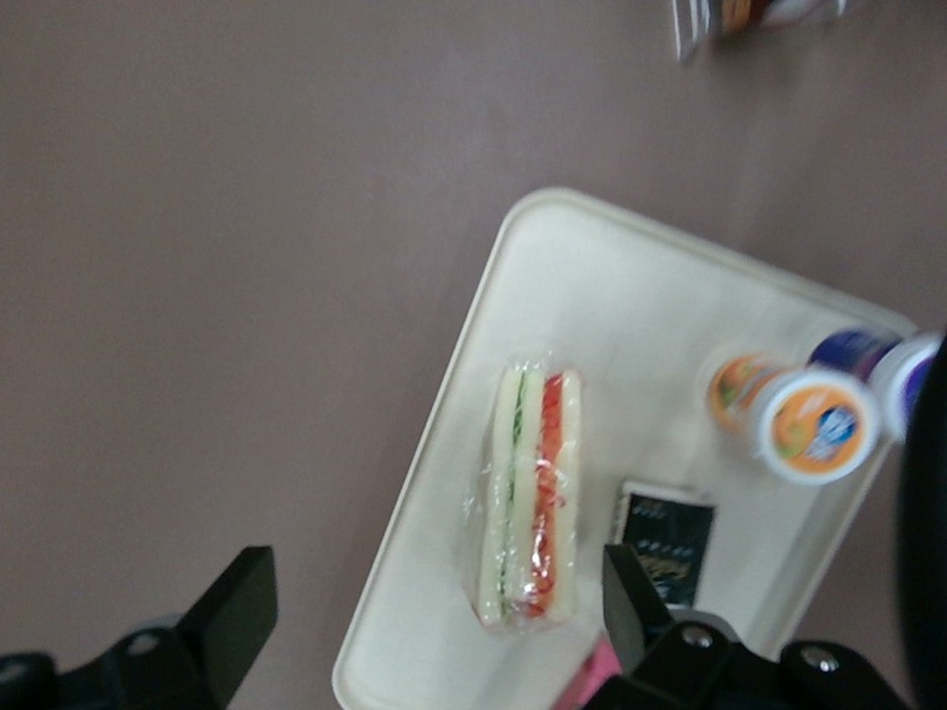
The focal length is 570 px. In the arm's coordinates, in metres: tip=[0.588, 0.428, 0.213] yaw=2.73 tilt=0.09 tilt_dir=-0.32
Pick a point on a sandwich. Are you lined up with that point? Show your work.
Sandwich: at (530, 496)
Going straight down, the gripper lands at: (494, 398)
Gap right in the image ≈ 0.021 m
Gap up in the image ≈ -0.049 m
Image right, in the arm's axes = (cos(yaw), sin(yaw)) = (cos(2.73), sin(2.73)) = (-0.916, 0.400)
Image up, in the arm's axes = (-sin(yaw), cos(yaw)) = (-0.400, -0.916)
Move = gap right × image right + gap up × image up = 0.021 × (-0.916, 0.400) + (-0.049) × (-0.400, -0.916) = (0.000, 0.053) m
Goal = tip + move = (0.588, 0.428) + (0.000, 0.053) = (0.588, 0.481) m
Length of the move = √(0.000² + 0.053²) = 0.053 m
Lined up (within 0.02 m)? 0.053 ≥ 0.02, so no
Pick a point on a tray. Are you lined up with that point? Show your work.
Tray: at (622, 296)
Going straight down, the gripper lands at: (494, 398)
Gap right in the image ≈ 0.077 m
Gap up in the image ≈ 0.060 m
Image right, in the arm's axes = (cos(yaw), sin(yaw)) = (cos(2.73), sin(2.73)) = (-0.916, 0.400)
Image up, in the arm's axes = (-sin(yaw), cos(yaw)) = (-0.400, -0.916)
Move = gap right × image right + gap up × image up = 0.077 × (-0.916, 0.400) + 0.060 × (-0.400, -0.916) = (-0.095, -0.024) m
Goal = tip + move = (0.588, 0.428) + (-0.095, -0.024) = (0.493, 0.404) m
Length of the move = √((-0.095)² + (-0.024)²) = 0.098 m
Lined up (within 0.02 m)? 0.098 ≥ 0.02, so no
